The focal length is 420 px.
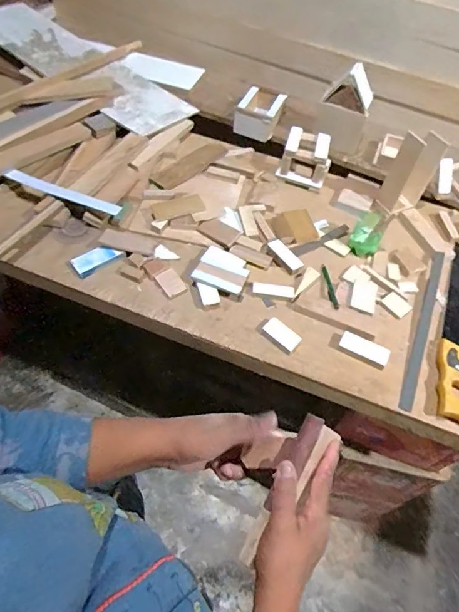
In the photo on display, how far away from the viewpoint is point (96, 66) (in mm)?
1065

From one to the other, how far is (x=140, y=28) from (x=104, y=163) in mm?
610

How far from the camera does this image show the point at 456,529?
1.370m

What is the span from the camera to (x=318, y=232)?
85.6cm

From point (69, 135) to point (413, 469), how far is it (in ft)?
3.374

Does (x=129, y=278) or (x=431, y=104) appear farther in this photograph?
(x=431, y=104)

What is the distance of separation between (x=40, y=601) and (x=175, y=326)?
483 millimetres

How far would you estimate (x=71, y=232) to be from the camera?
0.817 metres

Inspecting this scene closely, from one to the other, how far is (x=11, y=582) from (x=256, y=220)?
716mm

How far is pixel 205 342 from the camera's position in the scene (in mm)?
715

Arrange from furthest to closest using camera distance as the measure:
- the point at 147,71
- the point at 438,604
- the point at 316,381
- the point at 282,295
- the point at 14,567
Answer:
the point at 438,604 → the point at 147,71 → the point at 282,295 → the point at 316,381 → the point at 14,567

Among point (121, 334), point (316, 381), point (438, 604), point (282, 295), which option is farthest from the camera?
point (121, 334)

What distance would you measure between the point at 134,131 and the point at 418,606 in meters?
1.512

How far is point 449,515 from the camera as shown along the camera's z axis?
4.616 feet

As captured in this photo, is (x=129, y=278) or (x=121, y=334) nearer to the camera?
(x=129, y=278)

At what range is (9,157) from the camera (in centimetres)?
82.3

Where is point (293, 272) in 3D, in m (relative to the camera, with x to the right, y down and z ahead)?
(0.122, -0.065, 0.783)

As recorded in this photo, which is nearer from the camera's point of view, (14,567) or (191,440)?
(14,567)

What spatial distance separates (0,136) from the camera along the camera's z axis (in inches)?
33.14

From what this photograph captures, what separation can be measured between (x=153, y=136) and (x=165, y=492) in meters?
1.038

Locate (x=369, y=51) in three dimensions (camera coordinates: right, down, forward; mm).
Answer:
(345, -627, 996)

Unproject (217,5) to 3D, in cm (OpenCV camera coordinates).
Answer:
(-3.2, -78.9, 106.5)

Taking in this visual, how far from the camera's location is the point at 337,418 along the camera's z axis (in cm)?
85.6
